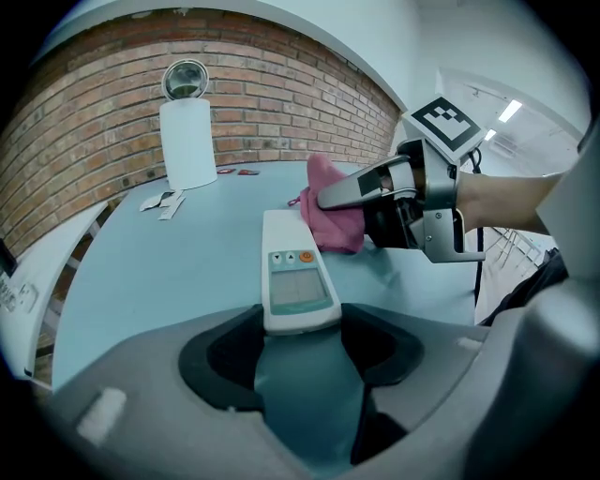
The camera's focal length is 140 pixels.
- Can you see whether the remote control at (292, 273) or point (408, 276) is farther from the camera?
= point (408, 276)
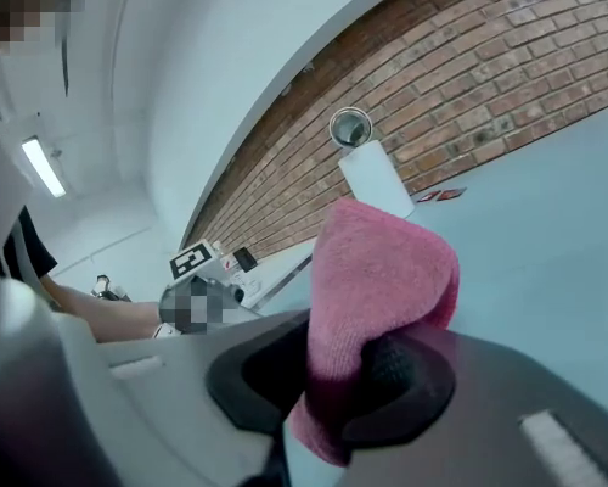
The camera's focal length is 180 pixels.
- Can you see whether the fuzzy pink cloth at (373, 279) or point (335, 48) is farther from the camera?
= point (335, 48)
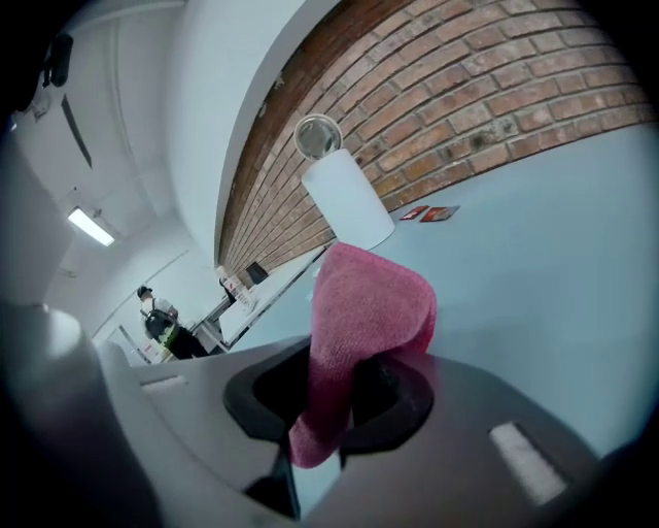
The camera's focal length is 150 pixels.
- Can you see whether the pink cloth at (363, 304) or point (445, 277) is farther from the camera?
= point (445, 277)
